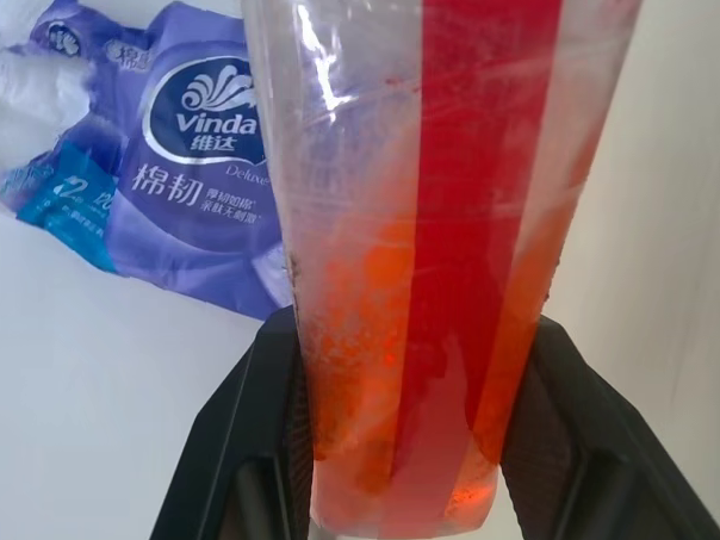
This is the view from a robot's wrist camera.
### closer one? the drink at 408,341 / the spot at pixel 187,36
the drink at 408,341

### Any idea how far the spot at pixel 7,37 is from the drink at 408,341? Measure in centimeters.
roughly 49.3 cm

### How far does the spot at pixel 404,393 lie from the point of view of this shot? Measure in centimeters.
roughly 6.8 cm

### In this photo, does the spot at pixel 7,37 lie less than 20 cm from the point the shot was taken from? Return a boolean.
false

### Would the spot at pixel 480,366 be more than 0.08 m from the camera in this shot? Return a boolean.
false

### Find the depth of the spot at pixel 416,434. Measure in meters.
roughly 0.072 m

